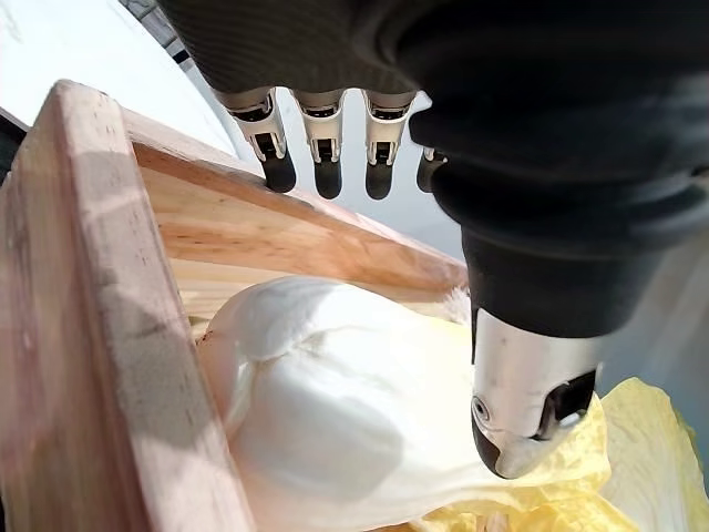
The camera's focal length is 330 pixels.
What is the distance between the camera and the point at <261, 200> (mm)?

162

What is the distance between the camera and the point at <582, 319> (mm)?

63

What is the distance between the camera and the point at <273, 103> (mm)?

125

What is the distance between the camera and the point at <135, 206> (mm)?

80

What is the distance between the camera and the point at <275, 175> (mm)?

155

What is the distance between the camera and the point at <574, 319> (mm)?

63

